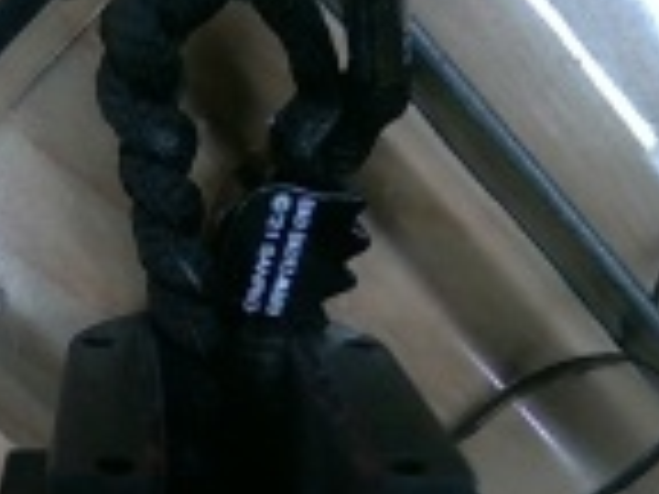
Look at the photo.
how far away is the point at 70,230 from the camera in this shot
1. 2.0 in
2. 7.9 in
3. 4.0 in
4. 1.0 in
3
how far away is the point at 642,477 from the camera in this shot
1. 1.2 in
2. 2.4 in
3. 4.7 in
3
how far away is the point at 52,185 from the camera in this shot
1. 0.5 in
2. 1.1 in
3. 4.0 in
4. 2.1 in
3
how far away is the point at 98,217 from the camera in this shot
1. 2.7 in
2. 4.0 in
2
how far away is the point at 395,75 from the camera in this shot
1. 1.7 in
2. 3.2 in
2
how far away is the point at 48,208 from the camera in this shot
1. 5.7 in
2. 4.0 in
2
